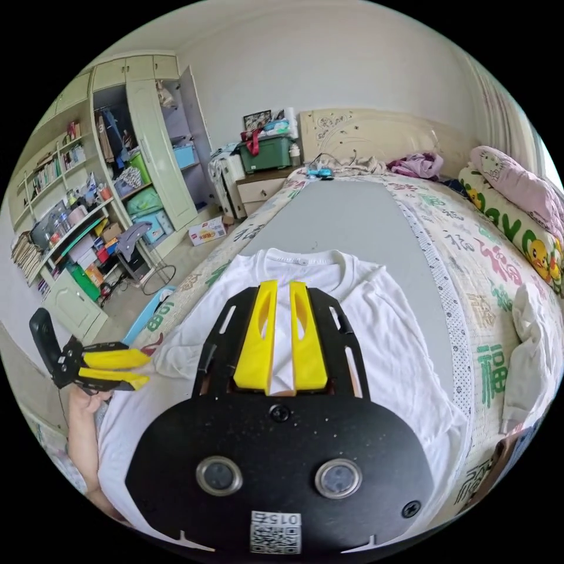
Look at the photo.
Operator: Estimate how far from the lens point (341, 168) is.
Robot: Roughly 99.3 cm.
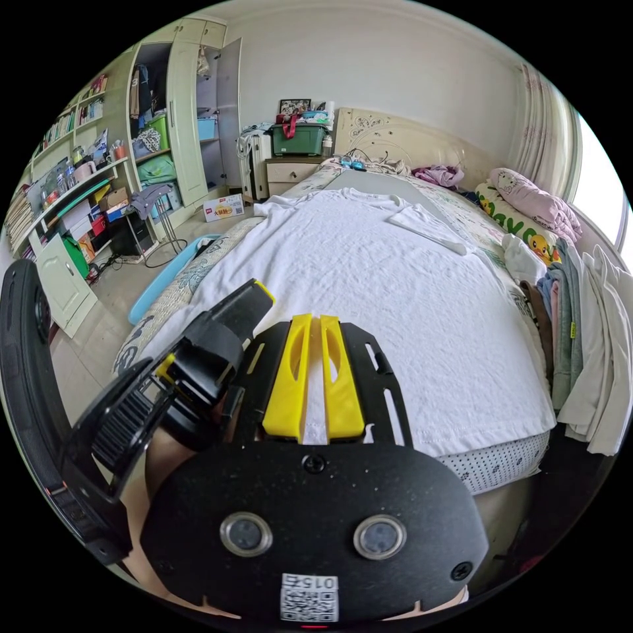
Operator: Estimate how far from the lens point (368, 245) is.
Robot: Roughly 30.1 cm.
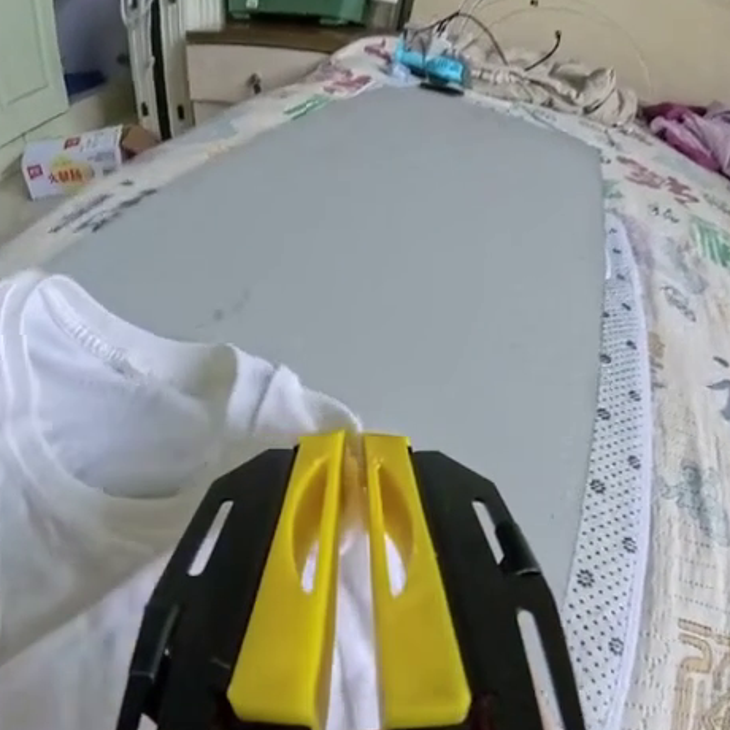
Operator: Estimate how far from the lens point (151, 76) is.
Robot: Roughly 134.6 cm.
